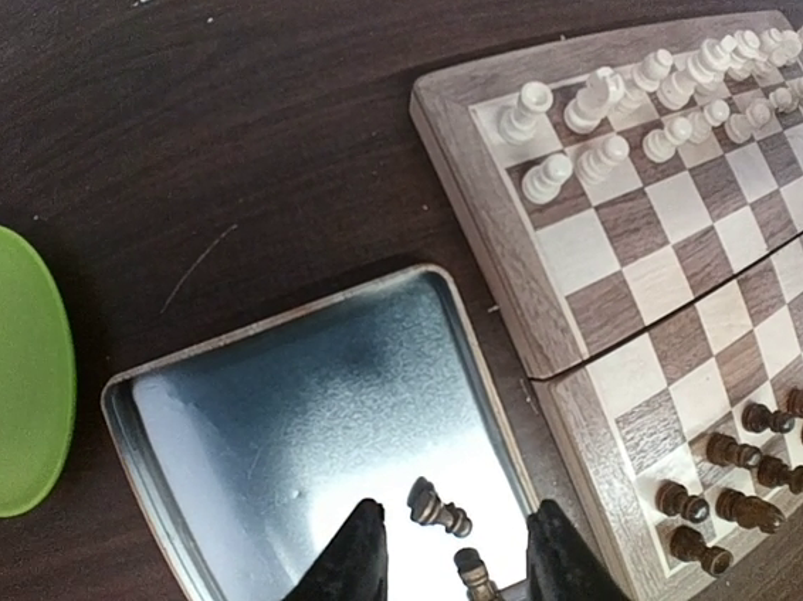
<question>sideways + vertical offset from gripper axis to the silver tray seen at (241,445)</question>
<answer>0.095 meters left, 0.060 meters down</answer>
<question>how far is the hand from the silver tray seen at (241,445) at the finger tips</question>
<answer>0.136 meters</answer>
